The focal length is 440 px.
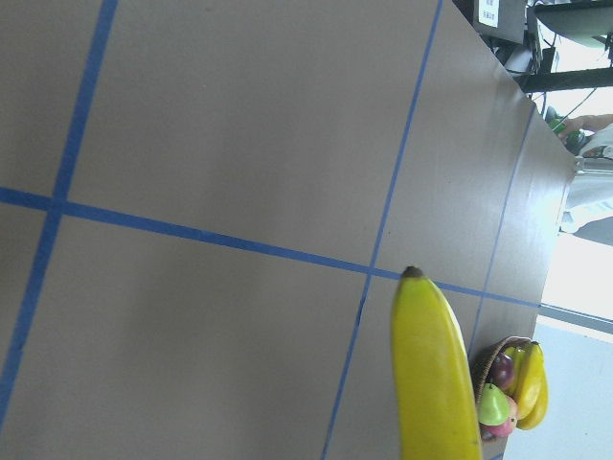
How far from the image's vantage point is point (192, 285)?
15.81 inches

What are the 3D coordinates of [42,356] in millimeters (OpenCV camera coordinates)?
(-191, 90, 320)

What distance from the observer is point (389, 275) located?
0.630m

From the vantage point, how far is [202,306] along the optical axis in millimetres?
413

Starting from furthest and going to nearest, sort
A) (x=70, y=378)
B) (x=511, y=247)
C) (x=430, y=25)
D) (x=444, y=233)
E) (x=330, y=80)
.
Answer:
(x=511, y=247) → (x=444, y=233) → (x=430, y=25) → (x=330, y=80) → (x=70, y=378)

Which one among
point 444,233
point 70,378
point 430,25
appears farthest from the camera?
point 444,233

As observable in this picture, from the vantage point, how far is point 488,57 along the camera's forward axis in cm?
73.6

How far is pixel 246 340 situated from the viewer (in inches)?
18.04

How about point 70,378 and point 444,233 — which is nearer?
point 70,378

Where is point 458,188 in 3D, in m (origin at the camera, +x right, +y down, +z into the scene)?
(0.251, -0.072, 0.735)

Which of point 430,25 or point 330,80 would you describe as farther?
point 430,25

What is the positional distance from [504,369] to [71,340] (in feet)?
2.607

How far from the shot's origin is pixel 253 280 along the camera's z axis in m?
0.452

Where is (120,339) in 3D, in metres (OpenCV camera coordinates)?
(-0.151, 0.087, 0.361)

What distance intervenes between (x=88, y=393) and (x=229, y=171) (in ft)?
0.713

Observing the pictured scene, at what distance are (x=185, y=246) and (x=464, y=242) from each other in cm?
54.9

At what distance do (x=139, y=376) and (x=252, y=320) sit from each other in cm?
12.2

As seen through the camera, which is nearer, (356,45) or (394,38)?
(356,45)

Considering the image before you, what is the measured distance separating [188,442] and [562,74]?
1.029 metres

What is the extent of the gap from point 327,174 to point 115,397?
30.3cm

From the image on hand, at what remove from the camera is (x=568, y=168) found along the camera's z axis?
1.149 metres

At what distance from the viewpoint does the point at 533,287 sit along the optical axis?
109.6 centimetres

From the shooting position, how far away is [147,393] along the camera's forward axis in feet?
1.265
